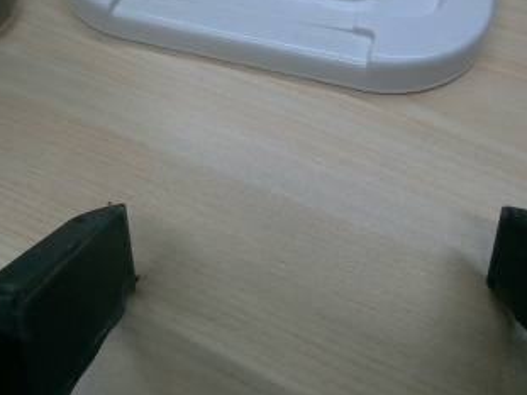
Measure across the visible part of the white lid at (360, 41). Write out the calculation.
True span ≈ 12.0 cm
Endpoints: (139, 41), (480, 41)
Apparent span = 480 − 139 = 341 px
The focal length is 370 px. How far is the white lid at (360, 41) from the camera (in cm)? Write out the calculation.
Distance = focal length × true span / apparent span = 370 × 12.0 / 341 = 13.0 cm
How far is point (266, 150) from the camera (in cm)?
11.6
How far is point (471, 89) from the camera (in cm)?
12.7
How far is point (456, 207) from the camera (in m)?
0.11
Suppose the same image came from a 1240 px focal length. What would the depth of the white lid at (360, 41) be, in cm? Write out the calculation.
Distance = focal length × true span / apparent span = 1240 × 12.0 / 341 = 43.6 cm
